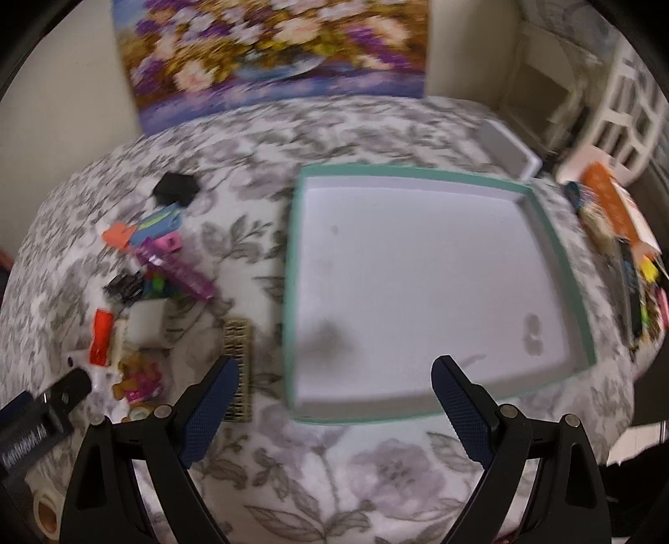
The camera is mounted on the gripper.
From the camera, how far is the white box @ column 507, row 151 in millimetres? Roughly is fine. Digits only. 278
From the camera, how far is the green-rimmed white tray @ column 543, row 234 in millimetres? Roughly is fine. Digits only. 230
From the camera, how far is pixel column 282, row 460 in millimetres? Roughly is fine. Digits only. 156
